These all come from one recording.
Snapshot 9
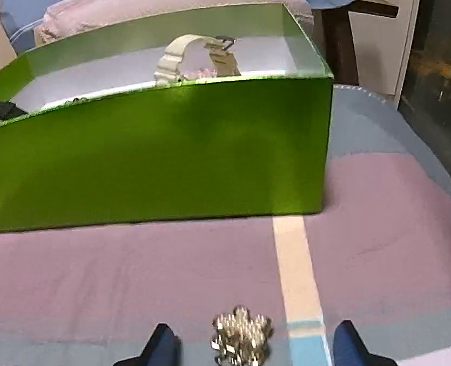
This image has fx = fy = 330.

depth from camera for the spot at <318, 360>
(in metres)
0.105
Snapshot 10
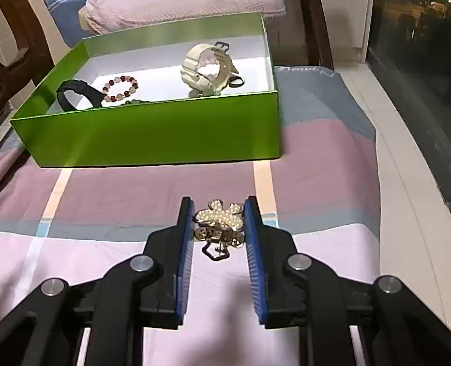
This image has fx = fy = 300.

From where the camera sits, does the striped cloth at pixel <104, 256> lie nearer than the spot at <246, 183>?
Yes
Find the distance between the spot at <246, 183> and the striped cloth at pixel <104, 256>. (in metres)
0.135
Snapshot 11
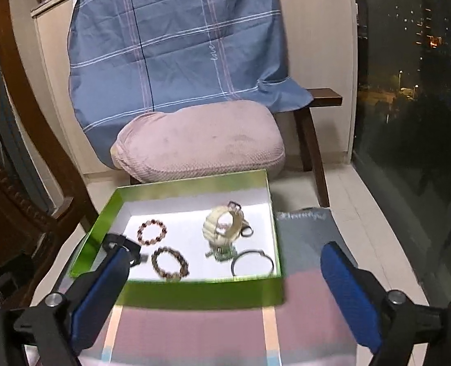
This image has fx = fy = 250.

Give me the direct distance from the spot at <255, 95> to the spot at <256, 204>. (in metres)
0.627
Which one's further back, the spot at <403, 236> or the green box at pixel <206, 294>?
spot at <403, 236>
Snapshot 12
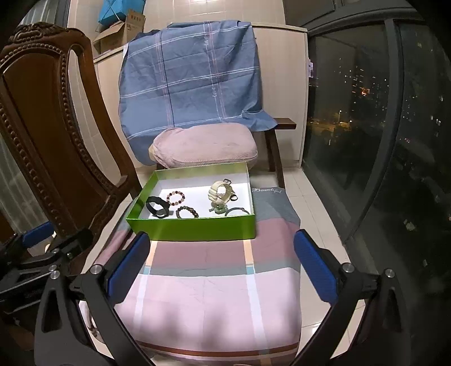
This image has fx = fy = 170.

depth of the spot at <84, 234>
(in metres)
0.111
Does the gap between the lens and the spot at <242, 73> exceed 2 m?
No
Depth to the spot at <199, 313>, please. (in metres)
0.225
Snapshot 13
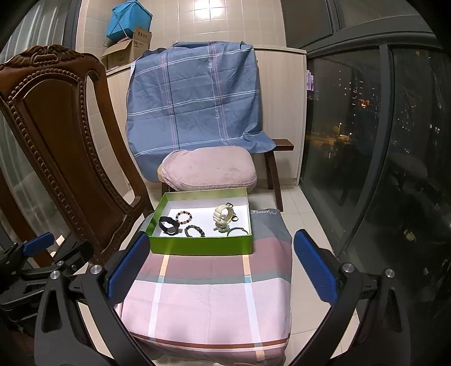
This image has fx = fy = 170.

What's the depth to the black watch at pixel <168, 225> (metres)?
0.520
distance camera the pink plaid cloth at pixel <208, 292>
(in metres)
0.323
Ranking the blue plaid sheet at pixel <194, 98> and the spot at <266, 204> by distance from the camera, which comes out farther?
spot at <266, 204>
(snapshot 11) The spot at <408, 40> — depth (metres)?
0.585
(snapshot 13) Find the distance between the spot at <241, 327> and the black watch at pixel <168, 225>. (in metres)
0.372
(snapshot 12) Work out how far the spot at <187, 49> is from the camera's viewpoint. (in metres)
0.826
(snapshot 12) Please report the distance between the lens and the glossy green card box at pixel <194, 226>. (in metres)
0.325
